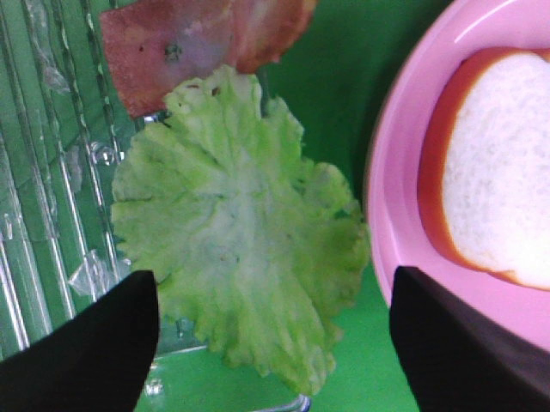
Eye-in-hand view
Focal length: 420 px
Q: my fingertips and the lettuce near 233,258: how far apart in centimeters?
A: 4.7 cm
